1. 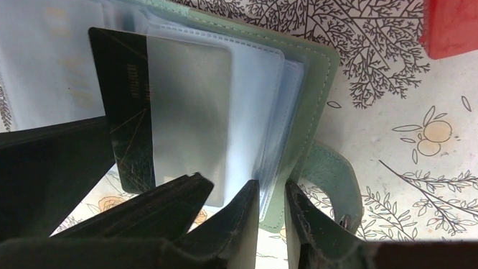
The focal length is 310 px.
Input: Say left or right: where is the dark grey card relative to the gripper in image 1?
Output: left
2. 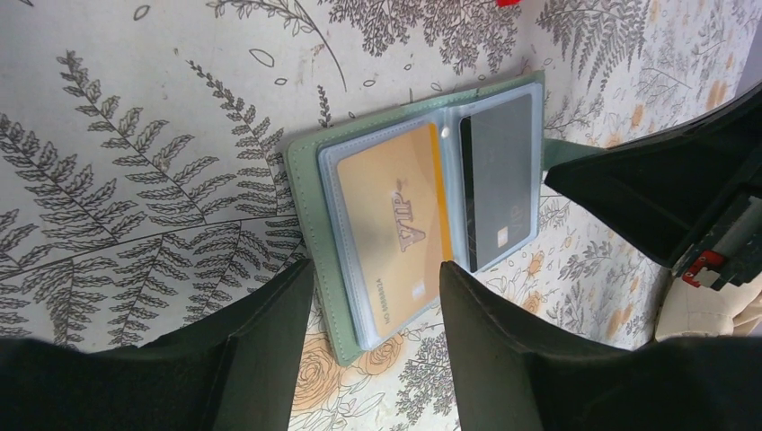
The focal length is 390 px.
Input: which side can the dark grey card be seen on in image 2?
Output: right
